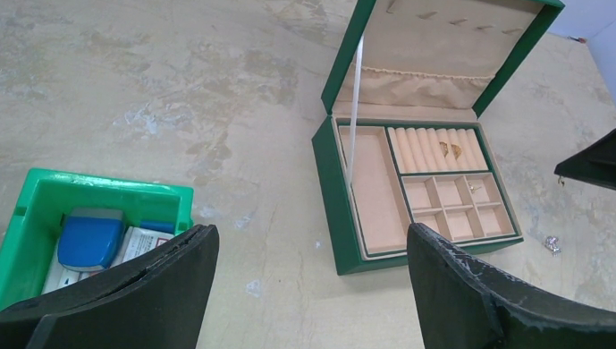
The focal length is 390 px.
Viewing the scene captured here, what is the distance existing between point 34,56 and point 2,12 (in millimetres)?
66

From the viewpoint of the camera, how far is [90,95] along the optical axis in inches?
16.54

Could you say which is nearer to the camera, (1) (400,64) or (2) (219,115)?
(1) (400,64)

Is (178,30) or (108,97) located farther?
(178,30)

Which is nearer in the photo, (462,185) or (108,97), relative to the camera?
(108,97)

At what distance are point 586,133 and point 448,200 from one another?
43.2 centimetres

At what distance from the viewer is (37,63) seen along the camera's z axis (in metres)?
0.42

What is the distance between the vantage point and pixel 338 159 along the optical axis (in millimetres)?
417

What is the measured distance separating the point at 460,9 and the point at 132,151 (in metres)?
0.37

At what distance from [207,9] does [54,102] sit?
0.23 metres

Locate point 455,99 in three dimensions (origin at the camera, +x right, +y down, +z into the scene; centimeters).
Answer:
(19.5, -9.8, 49.4)

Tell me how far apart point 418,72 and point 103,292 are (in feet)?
1.39

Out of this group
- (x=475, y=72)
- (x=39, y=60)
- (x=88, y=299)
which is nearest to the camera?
(x=88, y=299)

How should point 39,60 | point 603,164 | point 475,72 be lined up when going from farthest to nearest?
point 475,72 → point 39,60 → point 603,164

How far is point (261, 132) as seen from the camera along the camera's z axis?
46.7 centimetres

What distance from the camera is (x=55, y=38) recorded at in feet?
1.42

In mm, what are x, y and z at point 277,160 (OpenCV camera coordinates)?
(-35, -16, 458)

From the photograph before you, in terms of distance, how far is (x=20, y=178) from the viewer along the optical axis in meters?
0.37

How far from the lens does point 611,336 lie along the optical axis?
41 mm

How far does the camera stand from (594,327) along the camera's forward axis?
0.04m

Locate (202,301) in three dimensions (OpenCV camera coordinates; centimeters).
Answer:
(-3.5, 4.2, 13.1)

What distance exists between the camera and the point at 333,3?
60.8 cm

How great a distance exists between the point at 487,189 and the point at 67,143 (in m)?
0.48
